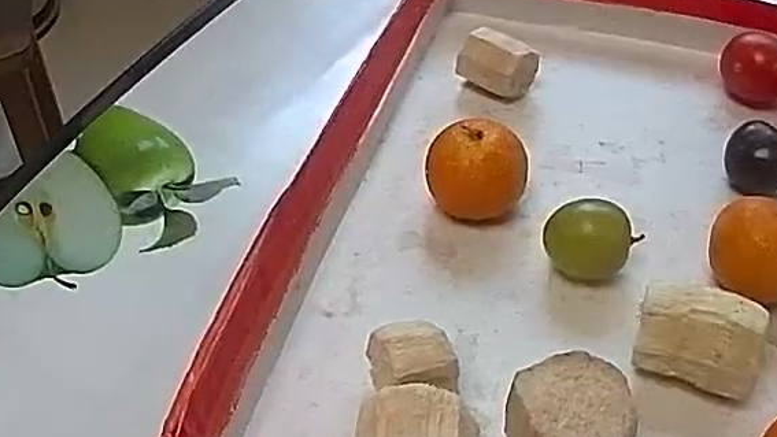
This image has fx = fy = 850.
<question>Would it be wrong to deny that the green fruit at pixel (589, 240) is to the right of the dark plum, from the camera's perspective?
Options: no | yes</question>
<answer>no</answer>
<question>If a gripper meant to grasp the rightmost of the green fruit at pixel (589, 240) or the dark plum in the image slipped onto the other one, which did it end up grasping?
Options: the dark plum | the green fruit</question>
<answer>the green fruit</answer>
